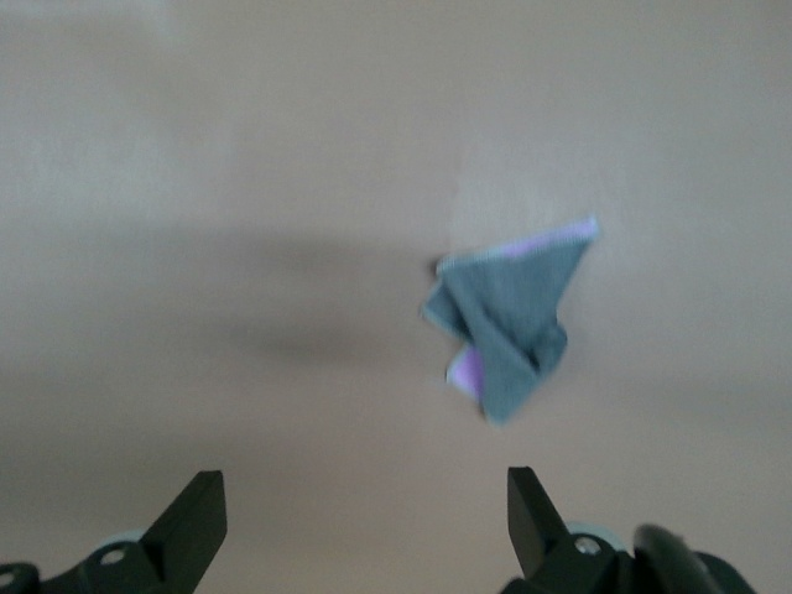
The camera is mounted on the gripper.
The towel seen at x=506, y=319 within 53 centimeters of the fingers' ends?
Yes.
